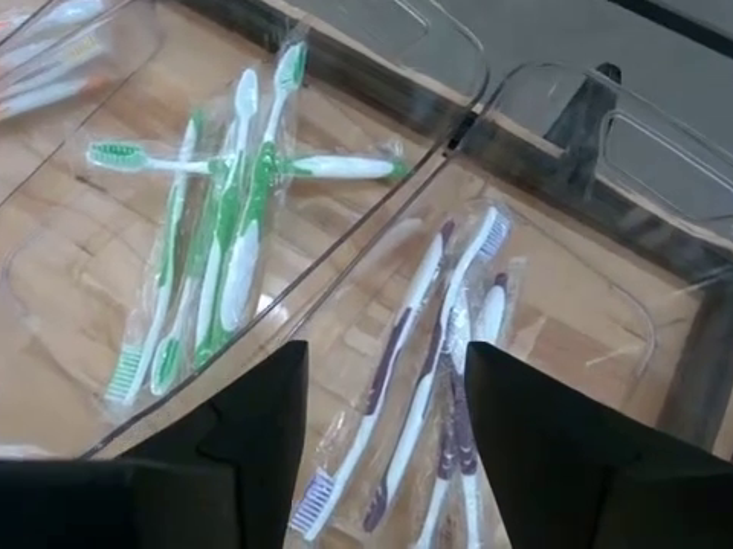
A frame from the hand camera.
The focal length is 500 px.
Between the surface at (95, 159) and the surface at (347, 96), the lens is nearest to the surface at (95, 159).
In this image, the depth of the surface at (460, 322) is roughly 11 inches.
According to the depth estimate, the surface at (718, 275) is 12 inches from the camera.
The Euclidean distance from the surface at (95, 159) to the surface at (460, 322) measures 9 inches.
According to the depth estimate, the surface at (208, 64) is 13 inches from the camera.
